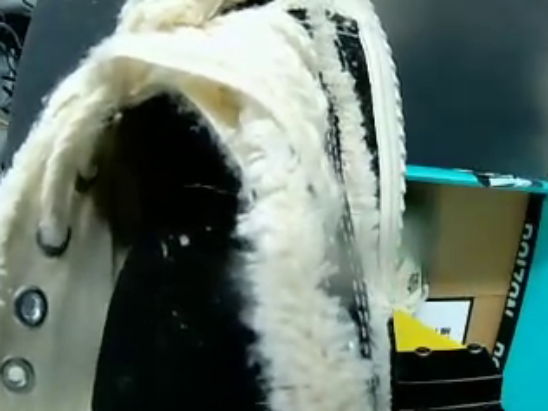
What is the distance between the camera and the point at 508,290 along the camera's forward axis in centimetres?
36.4

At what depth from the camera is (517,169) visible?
35.1 cm

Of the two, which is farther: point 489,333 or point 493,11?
point 489,333

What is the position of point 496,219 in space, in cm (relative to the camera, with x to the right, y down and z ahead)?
(24.8, 1.9, 35.7)

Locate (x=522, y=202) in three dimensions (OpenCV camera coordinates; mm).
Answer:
(284, -1, 352)

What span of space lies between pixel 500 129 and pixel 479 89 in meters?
0.053

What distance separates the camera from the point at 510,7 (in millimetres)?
327

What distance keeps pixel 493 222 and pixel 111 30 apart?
1.592 feet

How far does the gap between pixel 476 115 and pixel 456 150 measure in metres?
0.047

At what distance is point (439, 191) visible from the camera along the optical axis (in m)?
0.357

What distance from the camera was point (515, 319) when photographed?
13.50 inches

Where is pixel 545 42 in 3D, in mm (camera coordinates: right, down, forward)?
(325, -208, 329)

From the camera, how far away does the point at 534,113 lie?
342 mm

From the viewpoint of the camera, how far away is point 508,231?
14.10 inches

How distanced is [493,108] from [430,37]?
0.356 feet

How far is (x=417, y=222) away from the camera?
0.363 m

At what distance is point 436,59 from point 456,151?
4.10 inches

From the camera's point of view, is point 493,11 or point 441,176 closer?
point 441,176

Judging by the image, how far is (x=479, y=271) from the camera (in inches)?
14.43

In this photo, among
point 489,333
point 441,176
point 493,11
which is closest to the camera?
point 441,176

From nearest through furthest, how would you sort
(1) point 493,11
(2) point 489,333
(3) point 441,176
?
1. (3) point 441,176
2. (1) point 493,11
3. (2) point 489,333

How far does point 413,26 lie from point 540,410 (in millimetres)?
456
